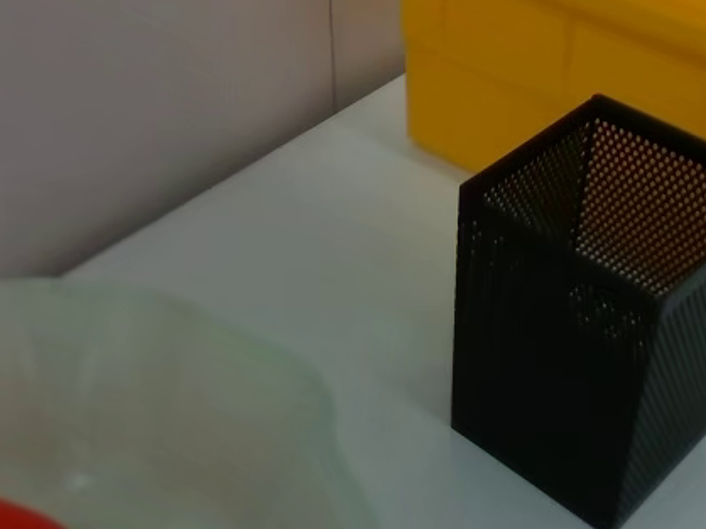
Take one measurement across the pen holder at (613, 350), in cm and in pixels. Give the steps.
Actual span ≈ 12.7 cm
Edge pixels: (514, 471), (668, 125)
Span in pixels = √((668 − 514)² + (471 − 125)²) = 379 px
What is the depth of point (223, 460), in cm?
33.8
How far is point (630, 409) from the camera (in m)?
0.297
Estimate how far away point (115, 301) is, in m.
0.346
